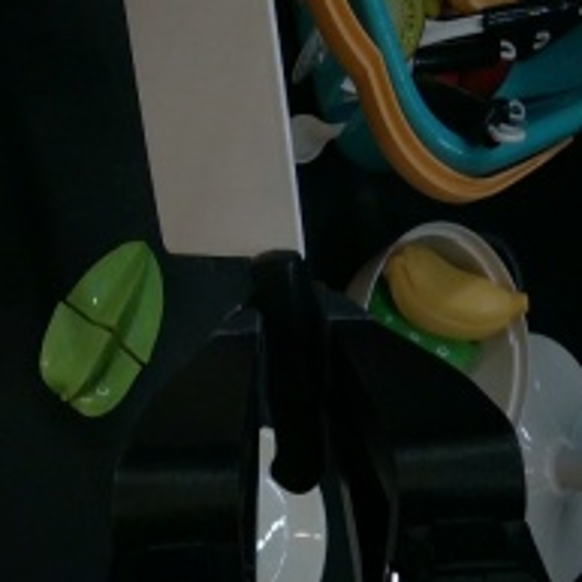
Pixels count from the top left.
**Question:** hey which is further back, the surface at (363, 134) or the surface at (37, 143)
**Answer:** surface at (363, 134)

**Question:** Looking at this photo, would you say the surface at (318, 161) is nearer to the camera than the surface at (76, 471)? (Y/N)
**Answer:** N

**Question:** What is the depth value of the surface at (553, 505) (centimetres)? Roughly is fine.
**Answer:** 37

**Question:** Is the surface at (532, 31) less than 20 cm from the camera? (Y/N)
**Answer:** N

**Question:** Kindly provide the distance between the surface at (553, 505) and the surface at (508, 46). (in centimetres) Roughly is fine.
**Answer:** 26

**Question:** depth of the surface at (508, 46)
(in centimetres) Roughly is fine.
**Answer:** 33

**Question:** Give the 3D distance separating the surface at (318, 161) and the surface at (37, 143). (in centimetres) Roughly is fine.
**Answer:** 18

